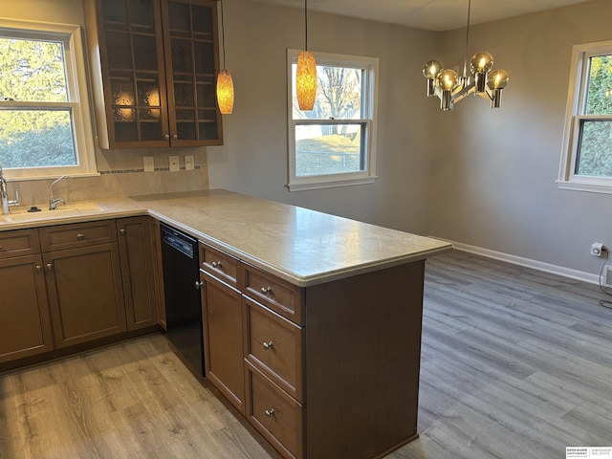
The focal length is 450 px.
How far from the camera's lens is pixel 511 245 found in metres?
4.74

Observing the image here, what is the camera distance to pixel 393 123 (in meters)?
4.88

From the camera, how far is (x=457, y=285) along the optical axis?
4.13m

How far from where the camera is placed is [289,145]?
4.14m

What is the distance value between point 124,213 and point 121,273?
1.33 ft

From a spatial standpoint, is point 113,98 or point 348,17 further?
point 348,17

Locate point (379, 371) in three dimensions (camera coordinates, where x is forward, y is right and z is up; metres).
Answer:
(1.91, 0.31, -0.60)

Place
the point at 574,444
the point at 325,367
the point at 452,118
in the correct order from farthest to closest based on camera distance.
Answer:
the point at 452,118
the point at 574,444
the point at 325,367

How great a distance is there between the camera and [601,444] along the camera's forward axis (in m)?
2.06

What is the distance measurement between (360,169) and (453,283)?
152 cm

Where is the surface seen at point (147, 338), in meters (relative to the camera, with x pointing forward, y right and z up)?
(3.12, -1.10, -0.76)

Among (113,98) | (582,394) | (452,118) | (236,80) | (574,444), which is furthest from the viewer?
(452,118)

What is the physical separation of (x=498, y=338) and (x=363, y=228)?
153cm

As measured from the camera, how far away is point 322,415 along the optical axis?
175cm

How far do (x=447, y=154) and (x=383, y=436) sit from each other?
12.8 ft

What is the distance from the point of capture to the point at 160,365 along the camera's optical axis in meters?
2.77

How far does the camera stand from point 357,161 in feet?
15.6

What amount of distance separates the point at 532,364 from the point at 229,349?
1.88 meters

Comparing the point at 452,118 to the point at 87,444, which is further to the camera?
the point at 452,118

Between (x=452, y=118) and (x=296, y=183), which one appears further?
(x=452, y=118)

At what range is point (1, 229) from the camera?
2473mm

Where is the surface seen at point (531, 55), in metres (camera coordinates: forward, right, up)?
(4.26, 2.15, 1.65)

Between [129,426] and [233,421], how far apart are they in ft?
1.67
